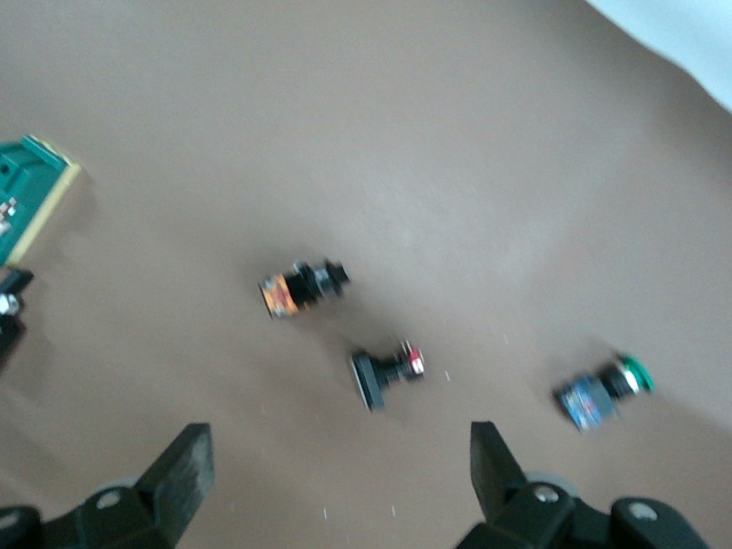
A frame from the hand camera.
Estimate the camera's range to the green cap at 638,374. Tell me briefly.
Looks like 39.3 cm.
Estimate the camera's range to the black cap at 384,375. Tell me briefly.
Looks like 40.7 cm.
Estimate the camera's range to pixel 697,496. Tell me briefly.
Looks like 42.5 cm.
